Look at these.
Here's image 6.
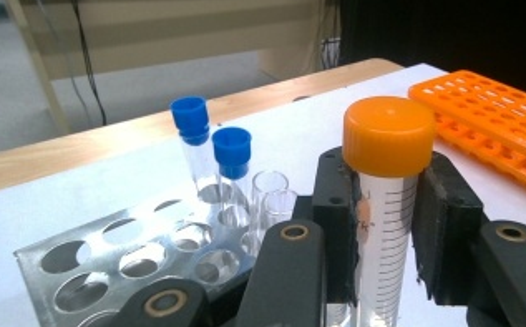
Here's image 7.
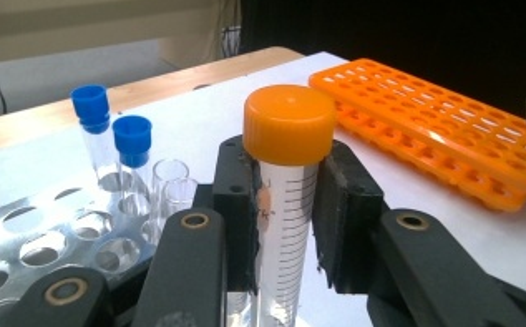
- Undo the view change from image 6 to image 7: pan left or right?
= left
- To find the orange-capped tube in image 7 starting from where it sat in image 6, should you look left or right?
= left
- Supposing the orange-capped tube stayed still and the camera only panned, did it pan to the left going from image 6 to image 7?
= no
